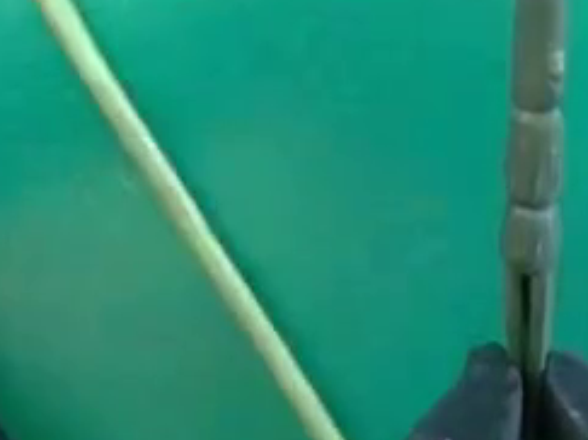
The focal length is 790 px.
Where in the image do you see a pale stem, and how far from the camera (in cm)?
(194, 233), 15.4 cm

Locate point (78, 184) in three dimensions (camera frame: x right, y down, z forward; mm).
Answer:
(-37, -6, 151)

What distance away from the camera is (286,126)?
14.4 cm

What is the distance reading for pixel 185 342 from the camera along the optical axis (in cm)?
16.4

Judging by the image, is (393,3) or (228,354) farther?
(228,354)

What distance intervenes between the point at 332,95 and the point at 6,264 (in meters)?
0.069

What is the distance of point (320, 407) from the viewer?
17.1cm

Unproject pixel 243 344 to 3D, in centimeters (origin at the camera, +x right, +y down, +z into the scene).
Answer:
(-1.0, 2.6, 16.4)

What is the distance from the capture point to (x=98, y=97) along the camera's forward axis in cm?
14.5

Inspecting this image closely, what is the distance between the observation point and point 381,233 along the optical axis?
0.500 ft

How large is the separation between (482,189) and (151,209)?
0.062 meters

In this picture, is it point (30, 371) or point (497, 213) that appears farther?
point (30, 371)

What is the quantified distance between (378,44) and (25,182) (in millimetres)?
67

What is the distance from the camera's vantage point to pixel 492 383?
88 mm

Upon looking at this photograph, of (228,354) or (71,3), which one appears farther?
(228,354)

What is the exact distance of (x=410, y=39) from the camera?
0.136 m

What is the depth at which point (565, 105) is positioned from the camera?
139 millimetres

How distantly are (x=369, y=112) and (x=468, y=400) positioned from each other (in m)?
0.070

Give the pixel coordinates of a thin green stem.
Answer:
(523, 223)
